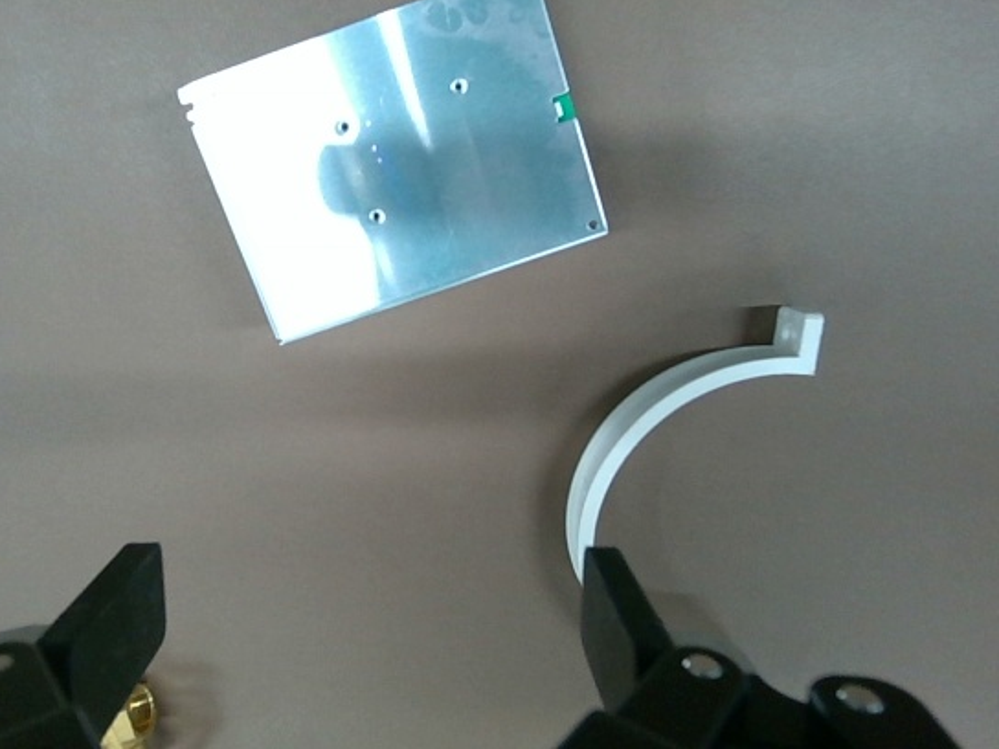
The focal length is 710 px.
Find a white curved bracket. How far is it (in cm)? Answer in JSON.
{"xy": [792, 355], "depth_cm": 28.9}
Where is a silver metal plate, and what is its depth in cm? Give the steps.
Location: (397, 156)
Endpoints: (228, 212), (569, 97)
Size in the image = sqrt((569 - 228)^2 + (212 - 97)^2) = 360 px
Actual size: about 12.8 cm
Depth = focal length * actual size / size in the image = 710 * 12.8 / 360 = 25.2 cm
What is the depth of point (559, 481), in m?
0.326
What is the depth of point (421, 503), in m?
0.327
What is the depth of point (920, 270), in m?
0.305
